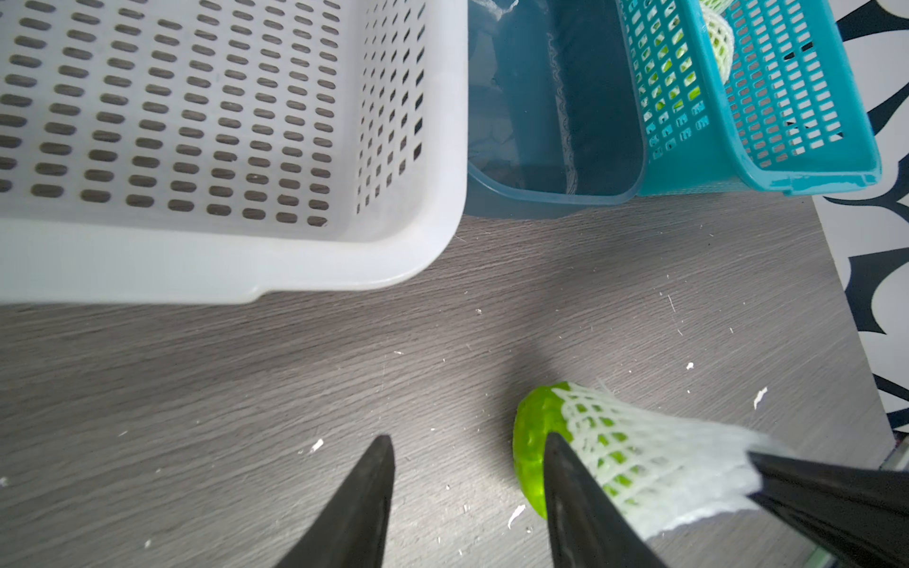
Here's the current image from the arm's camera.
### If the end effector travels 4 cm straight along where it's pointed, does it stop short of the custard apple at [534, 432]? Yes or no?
Yes.

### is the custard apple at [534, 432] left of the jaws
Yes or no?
No.

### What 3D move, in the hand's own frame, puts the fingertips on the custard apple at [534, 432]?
Right: 4.1 cm / down: 6.8 cm / forward: 5.9 cm.

